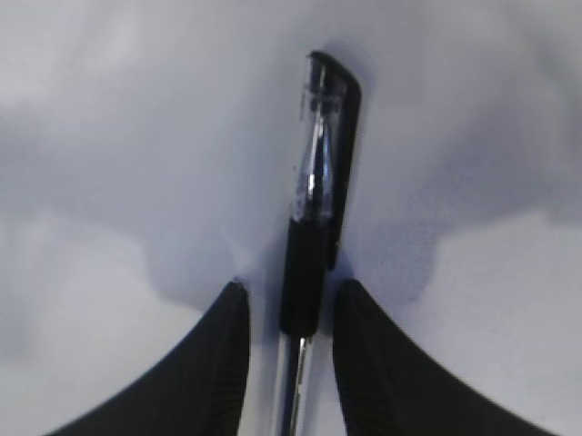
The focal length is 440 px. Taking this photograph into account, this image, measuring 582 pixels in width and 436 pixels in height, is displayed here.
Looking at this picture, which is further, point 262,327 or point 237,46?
point 262,327

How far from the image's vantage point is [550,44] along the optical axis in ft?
0.32

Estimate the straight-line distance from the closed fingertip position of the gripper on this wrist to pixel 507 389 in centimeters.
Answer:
6.7

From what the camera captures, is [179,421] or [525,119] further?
[525,119]

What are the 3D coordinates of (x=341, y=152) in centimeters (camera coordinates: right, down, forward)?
(1.1, -1.1, 10.3)

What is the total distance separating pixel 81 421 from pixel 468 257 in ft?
0.30

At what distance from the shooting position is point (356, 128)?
10.4cm

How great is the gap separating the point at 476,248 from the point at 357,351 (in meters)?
0.04

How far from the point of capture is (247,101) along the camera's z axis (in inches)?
4.03

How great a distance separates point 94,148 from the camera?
10.7 cm

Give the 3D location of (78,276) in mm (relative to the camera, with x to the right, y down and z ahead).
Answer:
(-56, 20, 117)

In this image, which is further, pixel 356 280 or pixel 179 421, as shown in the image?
pixel 356 280

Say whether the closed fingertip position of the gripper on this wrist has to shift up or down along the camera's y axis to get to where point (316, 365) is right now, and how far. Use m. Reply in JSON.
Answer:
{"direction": "down", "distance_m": 0.020}

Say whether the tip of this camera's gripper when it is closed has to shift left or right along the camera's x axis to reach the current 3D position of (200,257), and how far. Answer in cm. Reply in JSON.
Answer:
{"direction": "left", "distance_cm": 2.3}

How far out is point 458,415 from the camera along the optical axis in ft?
0.21

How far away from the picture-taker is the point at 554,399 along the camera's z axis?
12.6 centimetres

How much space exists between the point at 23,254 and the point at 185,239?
0.04 m

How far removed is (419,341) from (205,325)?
6.1 centimetres

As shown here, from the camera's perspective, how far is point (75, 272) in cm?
11.7

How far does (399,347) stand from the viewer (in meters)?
0.08

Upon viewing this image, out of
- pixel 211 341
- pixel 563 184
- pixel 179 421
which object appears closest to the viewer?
pixel 179 421

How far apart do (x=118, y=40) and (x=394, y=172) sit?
0.07 metres

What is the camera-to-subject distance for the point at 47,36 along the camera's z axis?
0.10 metres

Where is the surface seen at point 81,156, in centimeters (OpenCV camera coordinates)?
(-5.1, -1.0, 10.7)

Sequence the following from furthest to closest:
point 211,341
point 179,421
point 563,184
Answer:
1. point 563,184
2. point 211,341
3. point 179,421

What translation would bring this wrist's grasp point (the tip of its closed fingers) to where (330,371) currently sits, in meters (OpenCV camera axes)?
(0.011, 0.022, 0.003)

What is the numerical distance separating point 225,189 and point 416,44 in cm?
5.5
